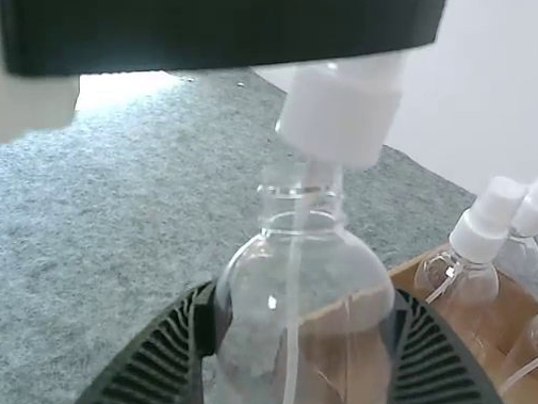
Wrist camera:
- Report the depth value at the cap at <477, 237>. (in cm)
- The cap at <477, 237> sits about 23.4cm away.
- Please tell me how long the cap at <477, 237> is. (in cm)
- 4.4cm.
